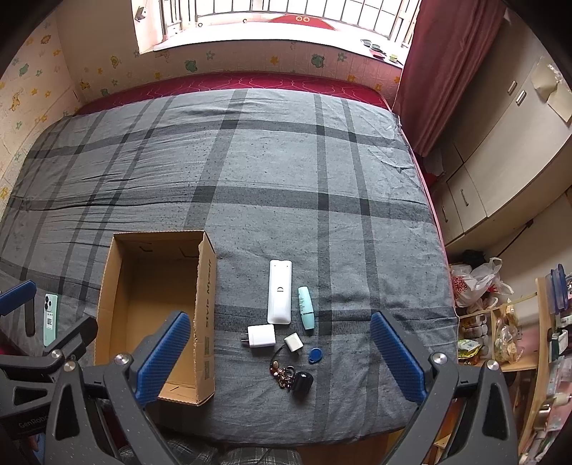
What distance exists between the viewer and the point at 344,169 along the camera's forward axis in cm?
59.7

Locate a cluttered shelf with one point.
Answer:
[501, 322]

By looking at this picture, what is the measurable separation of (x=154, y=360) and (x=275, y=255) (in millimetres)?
406

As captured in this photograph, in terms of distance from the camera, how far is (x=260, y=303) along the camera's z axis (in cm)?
43.5

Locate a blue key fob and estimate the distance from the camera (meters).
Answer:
(315, 355), 0.394 meters

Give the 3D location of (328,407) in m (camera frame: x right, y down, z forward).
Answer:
(0.090, 0.315, 0.348)

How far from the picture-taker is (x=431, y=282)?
1.519ft

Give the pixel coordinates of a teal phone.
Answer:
[50,318]

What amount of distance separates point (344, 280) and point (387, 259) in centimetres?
13.0

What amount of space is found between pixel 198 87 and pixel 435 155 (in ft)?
4.649

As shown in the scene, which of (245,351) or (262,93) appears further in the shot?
(262,93)

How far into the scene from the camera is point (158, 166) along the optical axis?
564 millimetres

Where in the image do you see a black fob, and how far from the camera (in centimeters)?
[303, 381], 35.4 centimeters

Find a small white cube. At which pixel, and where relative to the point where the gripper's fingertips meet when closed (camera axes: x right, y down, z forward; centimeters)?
(293, 342), offset (2.0, 14.0, 25.9)

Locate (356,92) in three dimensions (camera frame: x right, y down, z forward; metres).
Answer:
(0.379, -0.798, 0.874)

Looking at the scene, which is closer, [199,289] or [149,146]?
[199,289]

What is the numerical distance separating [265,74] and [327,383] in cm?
127.8

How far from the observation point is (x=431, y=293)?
452 mm

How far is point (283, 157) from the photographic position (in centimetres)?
59.7

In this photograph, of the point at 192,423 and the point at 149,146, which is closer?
the point at 192,423

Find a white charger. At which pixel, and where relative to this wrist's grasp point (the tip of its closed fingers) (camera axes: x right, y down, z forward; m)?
[262,335], offset (-0.039, 0.126, 0.260)

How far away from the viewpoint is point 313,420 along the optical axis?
1.098 ft

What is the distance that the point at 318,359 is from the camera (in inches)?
15.38
